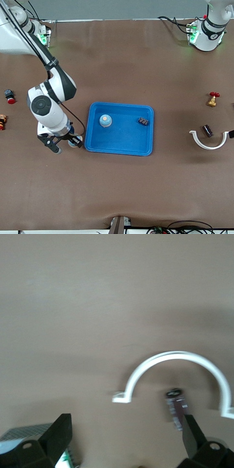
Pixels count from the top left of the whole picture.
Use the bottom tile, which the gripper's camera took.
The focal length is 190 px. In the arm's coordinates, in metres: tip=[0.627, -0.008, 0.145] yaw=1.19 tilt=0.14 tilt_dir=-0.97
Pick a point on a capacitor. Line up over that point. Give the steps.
Capacitor: pixel (176, 407)
Going straight down, the gripper lands at: (138, 376)
Error right in the image ~ 0.058 m
Error up in the image ~ -0.050 m
Image right, in the arm's axes = (cos(yaw), sin(yaw)) = (cos(1.19), sin(1.19)) = (0.372, 0.928)
Image up, in the arm's axes = (-sin(yaw), cos(yaw)) = (-0.928, 0.372)
Move = error right * image right + error up * image up = 0.058 * (0.372, 0.928) + (-0.050) * (-0.928, 0.372) = (0.068, 0.035) m
Target = tip + move = (0.627, -0.008) + (0.068, 0.035) = (0.695, 0.027) m
Distance to move = sqrt(0.068**2 + 0.035**2) = 0.076 m
Lined up before moving (within 0.02 m)? 0.076 >= 0.02, so no
